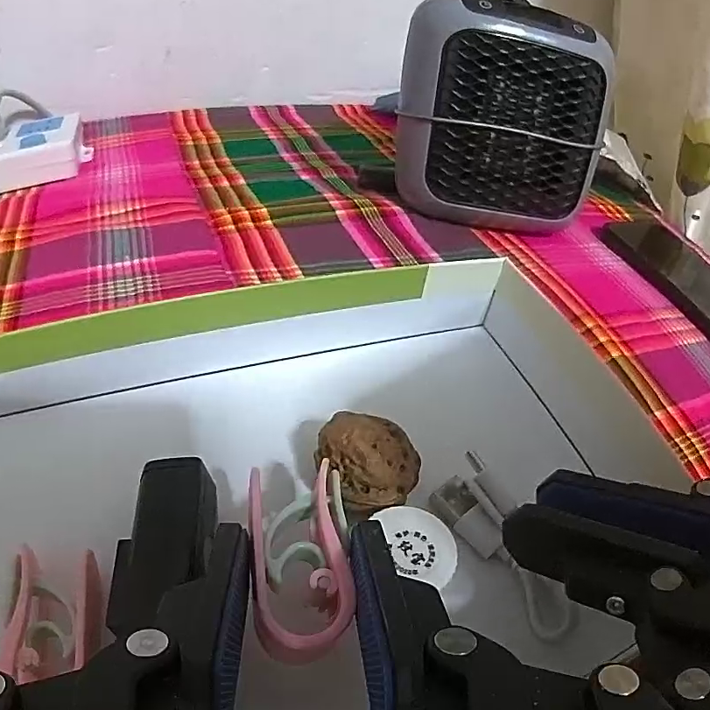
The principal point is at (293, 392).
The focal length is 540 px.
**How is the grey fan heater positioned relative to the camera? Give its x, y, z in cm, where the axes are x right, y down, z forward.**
[10.8, -16.1, 22.6]

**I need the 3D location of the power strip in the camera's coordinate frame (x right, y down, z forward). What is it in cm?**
[-16.9, -16.2, 29.4]

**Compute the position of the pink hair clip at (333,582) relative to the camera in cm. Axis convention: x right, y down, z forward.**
[0.8, 4.1, 11.6]

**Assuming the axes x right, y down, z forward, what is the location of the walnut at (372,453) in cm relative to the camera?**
[2.0, 1.4, 14.3]

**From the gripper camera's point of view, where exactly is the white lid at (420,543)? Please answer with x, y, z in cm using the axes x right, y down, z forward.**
[3.2, 3.6, 13.3]

